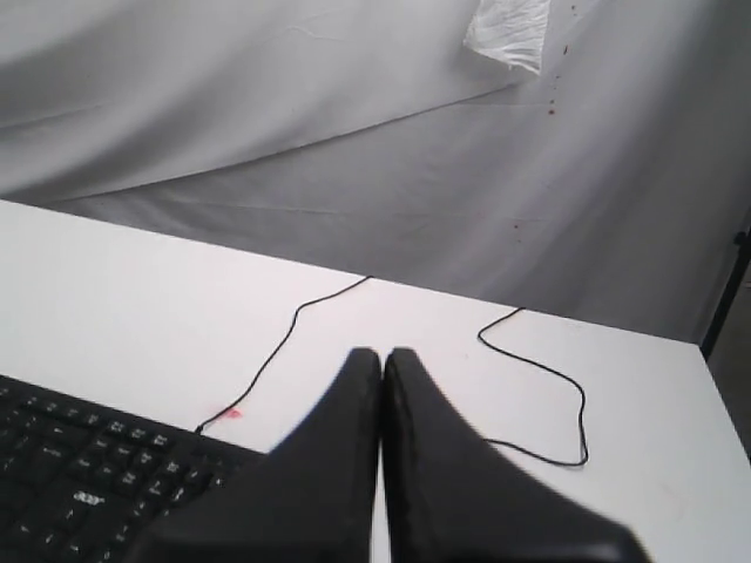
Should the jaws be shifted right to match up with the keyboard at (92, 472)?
No
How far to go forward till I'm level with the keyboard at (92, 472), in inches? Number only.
9.6
